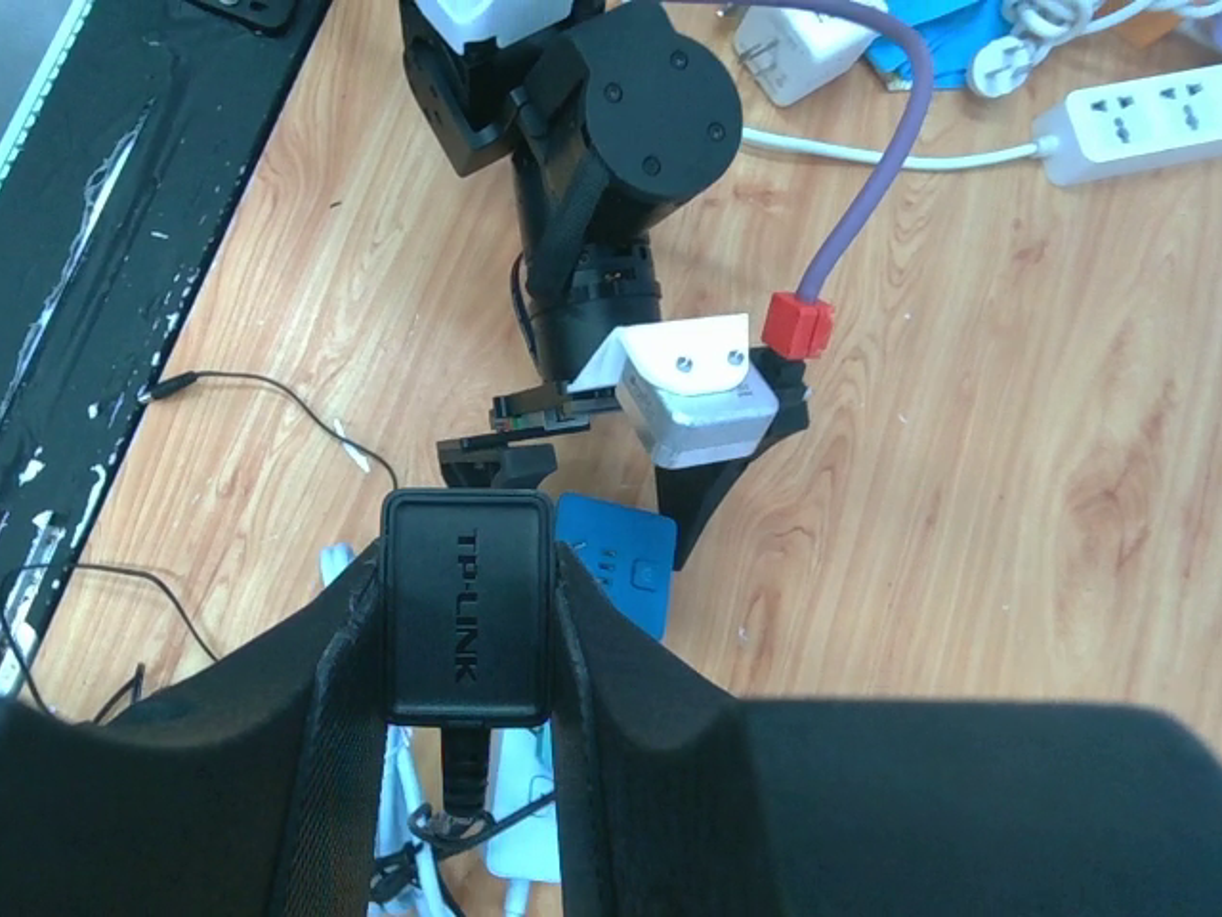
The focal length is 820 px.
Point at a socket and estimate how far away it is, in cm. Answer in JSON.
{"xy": [1169, 119], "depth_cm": 50.8}
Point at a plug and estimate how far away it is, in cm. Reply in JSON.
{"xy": [797, 46], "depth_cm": 47.2}
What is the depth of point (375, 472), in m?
0.454
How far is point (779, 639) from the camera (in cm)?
46.4
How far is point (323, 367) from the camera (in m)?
0.459
